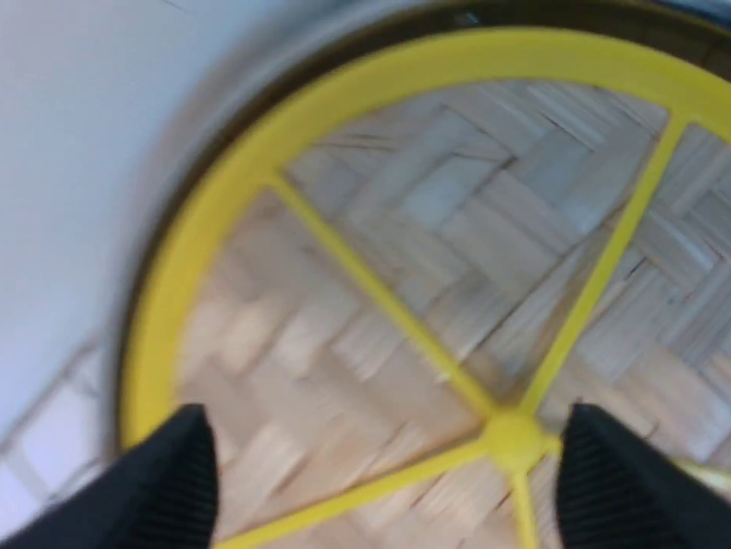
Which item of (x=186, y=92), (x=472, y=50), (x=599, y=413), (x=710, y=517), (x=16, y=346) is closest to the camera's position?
(x=710, y=517)

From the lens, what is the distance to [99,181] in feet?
0.711

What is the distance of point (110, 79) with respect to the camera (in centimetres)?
18.9

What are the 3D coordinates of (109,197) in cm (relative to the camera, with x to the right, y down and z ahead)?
(-8.3, -2.5, 22.5)

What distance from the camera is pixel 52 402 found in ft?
0.964

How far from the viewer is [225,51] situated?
214mm

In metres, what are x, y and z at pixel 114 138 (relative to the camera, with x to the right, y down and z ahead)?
(-0.075, -0.040, 0.207)

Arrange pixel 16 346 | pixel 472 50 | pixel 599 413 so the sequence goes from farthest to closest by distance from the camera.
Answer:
1. pixel 16 346
2. pixel 472 50
3. pixel 599 413

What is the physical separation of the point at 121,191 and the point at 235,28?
0.212 ft

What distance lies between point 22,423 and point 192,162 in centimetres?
14.6

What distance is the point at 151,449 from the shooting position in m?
0.096

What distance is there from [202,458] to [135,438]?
0.382 ft

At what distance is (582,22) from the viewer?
20.2 cm

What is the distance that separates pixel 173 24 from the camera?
0.625 ft

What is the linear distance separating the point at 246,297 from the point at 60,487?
14.8 centimetres

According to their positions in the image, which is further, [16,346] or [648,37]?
[16,346]

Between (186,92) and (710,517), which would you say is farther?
(186,92)

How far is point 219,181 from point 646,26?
13.4cm

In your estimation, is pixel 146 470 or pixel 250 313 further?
pixel 250 313

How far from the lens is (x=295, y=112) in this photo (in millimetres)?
203

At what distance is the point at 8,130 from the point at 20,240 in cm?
4.4

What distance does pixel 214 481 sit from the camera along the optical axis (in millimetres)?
112

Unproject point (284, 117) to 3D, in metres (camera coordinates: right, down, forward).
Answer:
(-0.024, -0.046, 0.204)
